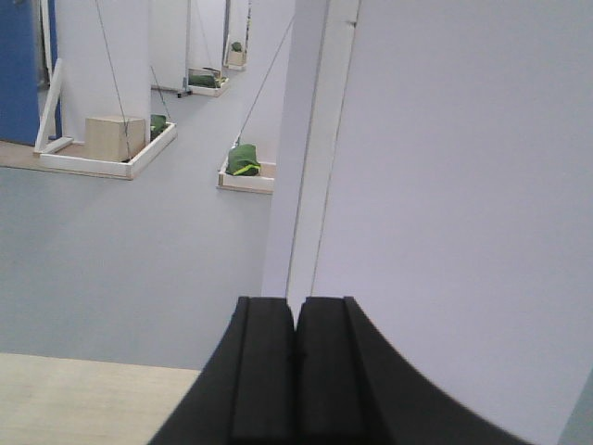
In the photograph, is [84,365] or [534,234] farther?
[84,365]

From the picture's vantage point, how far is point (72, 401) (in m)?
1.235

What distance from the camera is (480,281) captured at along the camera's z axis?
0.553m

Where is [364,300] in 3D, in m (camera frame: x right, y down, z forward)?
(0.086, 0.116, 0.574)

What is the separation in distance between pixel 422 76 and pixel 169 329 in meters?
1.348

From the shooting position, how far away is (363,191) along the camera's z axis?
52.5 cm

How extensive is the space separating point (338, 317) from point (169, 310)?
5.508 feet

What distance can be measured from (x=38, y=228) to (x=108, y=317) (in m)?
0.816

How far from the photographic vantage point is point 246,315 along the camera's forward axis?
4.03 inches

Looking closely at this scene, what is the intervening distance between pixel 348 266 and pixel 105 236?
1.833 metres

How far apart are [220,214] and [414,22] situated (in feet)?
6.992

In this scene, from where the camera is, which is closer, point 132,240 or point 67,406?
point 67,406

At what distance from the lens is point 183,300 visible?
173.6cm

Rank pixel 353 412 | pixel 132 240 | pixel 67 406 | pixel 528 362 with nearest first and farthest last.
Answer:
1. pixel 353 412
2. pixel 528 362
3. pixel 67 406
4. pixel 132 240

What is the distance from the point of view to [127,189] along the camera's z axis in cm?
270.0

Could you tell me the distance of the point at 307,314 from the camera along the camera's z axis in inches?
4.05

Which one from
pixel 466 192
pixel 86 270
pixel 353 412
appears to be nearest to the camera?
pixel 353 412

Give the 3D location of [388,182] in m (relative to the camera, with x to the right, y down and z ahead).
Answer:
(0.105, -0.029, 0.518)

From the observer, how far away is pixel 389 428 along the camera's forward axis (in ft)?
0.216

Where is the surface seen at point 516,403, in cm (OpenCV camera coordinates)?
(29.1, 25.8, 61.2)

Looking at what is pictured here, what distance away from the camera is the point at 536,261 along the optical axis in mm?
539

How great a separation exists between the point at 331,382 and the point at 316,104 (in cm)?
43.4

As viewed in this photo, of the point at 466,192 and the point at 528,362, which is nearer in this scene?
the point at 466,192
